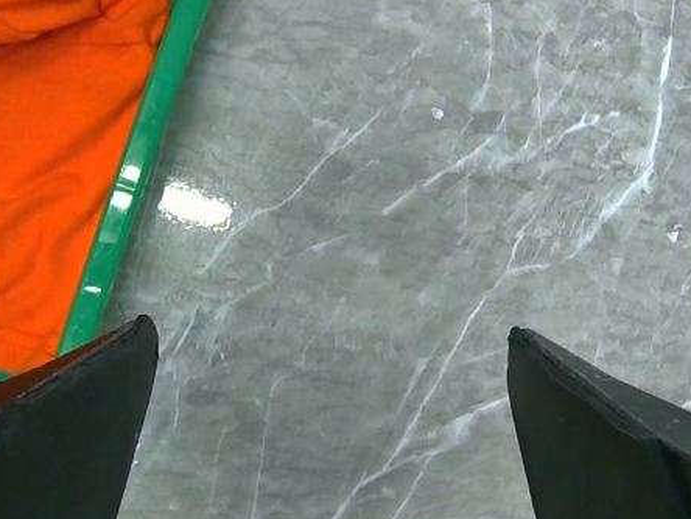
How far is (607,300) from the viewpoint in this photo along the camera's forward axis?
1.230 feet

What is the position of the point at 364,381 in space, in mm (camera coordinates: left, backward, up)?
(-11, -336, -67)

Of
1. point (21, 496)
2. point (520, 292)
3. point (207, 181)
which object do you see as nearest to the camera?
point (21, 496)

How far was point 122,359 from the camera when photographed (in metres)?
0.128

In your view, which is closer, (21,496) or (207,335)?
(21,496)

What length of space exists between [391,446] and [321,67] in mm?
212

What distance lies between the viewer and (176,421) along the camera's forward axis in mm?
311

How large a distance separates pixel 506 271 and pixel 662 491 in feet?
0.954

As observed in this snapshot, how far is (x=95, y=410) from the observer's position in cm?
11.5

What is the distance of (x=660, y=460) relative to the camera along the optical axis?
2.93 inches

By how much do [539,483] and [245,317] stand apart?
8.61 inches

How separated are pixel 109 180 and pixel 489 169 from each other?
0.680 feet

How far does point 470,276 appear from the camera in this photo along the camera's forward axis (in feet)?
1.155

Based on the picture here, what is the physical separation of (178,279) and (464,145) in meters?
0.176

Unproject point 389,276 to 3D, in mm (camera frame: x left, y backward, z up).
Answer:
(-25, -340, -10)

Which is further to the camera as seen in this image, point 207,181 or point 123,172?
point 207,181

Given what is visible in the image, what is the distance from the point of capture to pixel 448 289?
34.9 cm

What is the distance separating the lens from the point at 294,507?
32.6 centimetres

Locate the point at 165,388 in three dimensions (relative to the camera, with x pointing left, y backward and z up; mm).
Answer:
(91, -310, -66)

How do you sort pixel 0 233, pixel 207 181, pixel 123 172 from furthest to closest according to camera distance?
pixel 207 181 → pixel 0 233 → pixel 123 172

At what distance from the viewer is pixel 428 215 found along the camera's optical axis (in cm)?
34.6

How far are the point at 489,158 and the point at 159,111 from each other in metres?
0.192

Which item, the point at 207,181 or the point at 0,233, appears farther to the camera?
the point at 207,181
